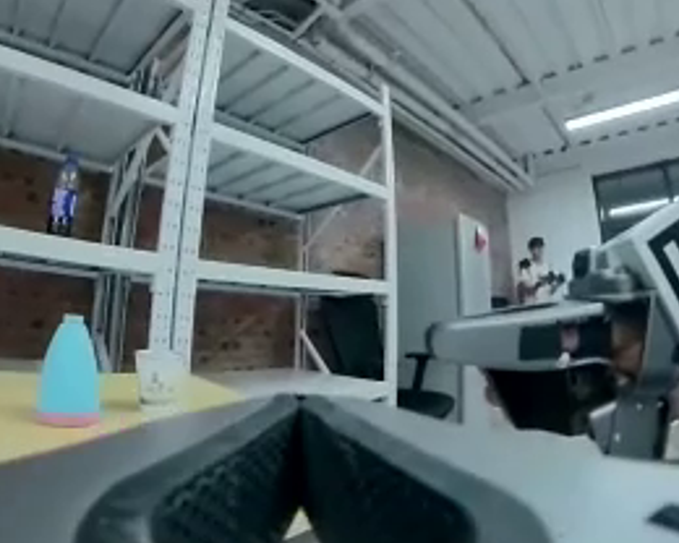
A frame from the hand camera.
* **pixel (77, 35) distance from viewpoint:** 113 cm
* **pixel (144, 325) depth (from camera):** 156 cm
* **depth reading for pixel (429, 56):** 285 cm
* **distant one of pixel (244, 199), pixel (356, 311):** Pixel (356, 311)
* **Euclidean pixel (244, 199)–pixel (144, 325):** 76 cm
* **depth of pixel (43, 74):** 71 cm
* **viewer distance to pixel (615, 27):** 237 cm
